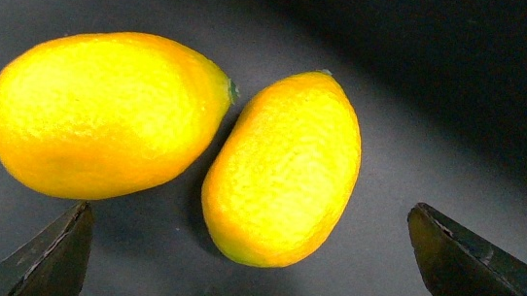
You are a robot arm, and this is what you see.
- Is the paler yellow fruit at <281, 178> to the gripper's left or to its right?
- right
